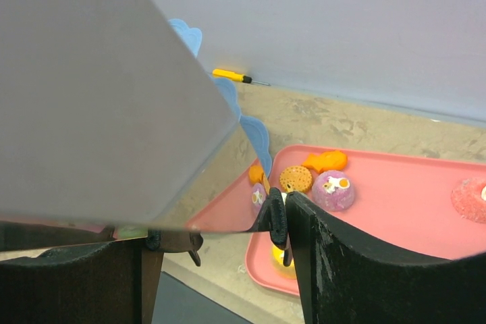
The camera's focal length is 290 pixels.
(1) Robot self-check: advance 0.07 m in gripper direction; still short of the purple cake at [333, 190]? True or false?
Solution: True.
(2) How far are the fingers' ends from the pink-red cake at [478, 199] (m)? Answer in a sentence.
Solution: The distance from the fingertips to the pink-red cake at [478, 199] is 0.34 m.
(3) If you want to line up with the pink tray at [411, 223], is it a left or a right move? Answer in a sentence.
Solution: Relative to the end effector, the pink tray falls on the right.
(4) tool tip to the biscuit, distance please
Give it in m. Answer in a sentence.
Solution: The biscuit sits 0.29 m from the gripper's fingertips.
